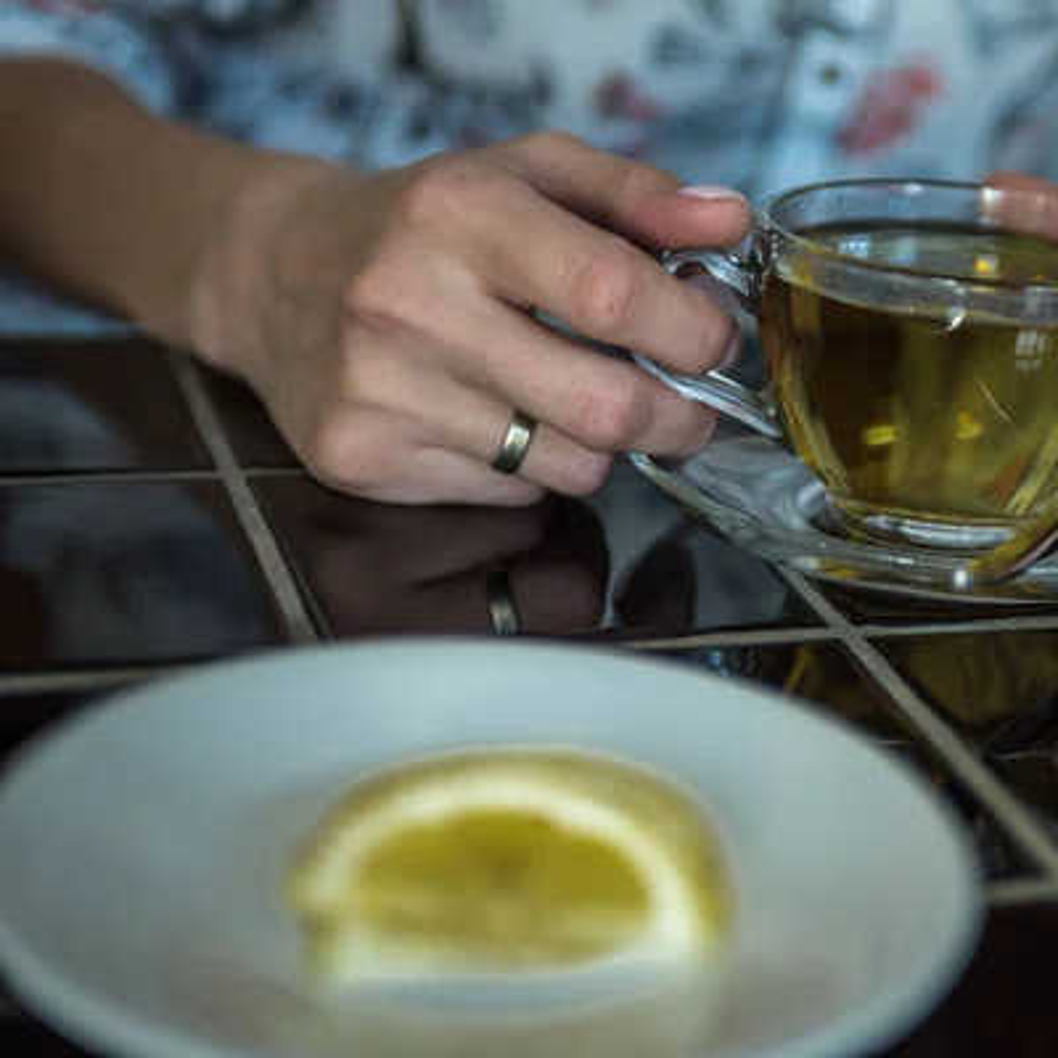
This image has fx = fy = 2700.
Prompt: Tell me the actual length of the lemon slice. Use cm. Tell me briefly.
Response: Tip to tip, the lemon slice measures about 6.7cm.

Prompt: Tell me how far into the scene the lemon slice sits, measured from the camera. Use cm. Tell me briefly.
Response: Measured from the camera, the lemon slice is 41.5cm away.

